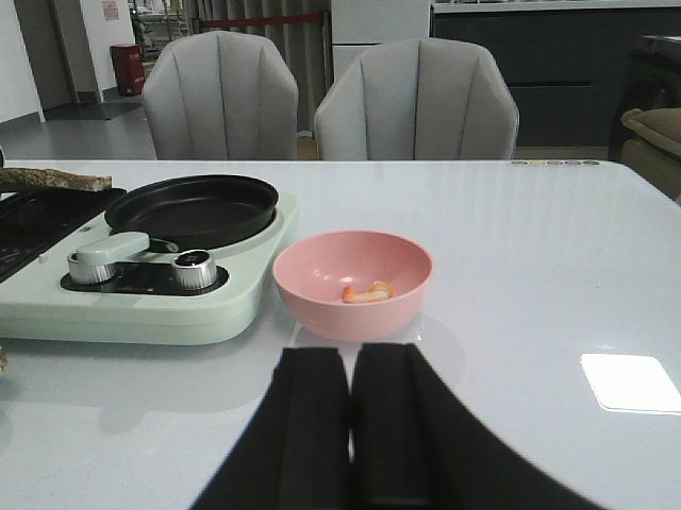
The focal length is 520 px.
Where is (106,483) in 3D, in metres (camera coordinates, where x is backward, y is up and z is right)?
(-0.312, -0.143, -0.136)

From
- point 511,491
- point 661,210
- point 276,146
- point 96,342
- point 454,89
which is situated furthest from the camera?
point 276,146

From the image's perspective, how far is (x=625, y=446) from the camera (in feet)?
1.06

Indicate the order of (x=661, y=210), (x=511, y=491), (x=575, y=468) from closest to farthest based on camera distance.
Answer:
(x=511, y=491) → (x=575, y=468) → (x=661, y=210)

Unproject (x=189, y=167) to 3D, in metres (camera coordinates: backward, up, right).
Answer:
(-0.897, 0.129, -0.252)

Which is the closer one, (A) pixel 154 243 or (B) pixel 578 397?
(B) pixel 578 397

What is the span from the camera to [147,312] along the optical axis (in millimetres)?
381

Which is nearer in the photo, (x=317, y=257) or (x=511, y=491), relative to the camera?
(x=511, y=491)

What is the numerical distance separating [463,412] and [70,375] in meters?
0.40

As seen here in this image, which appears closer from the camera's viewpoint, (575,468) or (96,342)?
(575,468)

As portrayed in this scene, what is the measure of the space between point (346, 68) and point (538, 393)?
3.550ft

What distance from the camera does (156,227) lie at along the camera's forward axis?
1.694 feet

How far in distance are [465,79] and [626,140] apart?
64.8 centimetres

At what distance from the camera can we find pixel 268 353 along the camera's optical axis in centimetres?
41.8

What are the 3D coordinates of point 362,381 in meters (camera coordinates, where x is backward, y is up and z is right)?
(-0.098, -0.026, 0.005)

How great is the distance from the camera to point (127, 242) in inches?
15.52

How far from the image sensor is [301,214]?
2.267 ft

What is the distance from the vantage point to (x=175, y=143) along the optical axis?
66.61 inches

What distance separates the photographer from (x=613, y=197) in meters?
0.71

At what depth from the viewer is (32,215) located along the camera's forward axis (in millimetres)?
562

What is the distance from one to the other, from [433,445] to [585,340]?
397 millimetres

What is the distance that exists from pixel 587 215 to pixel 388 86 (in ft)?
2.49

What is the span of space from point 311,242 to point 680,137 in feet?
4.09
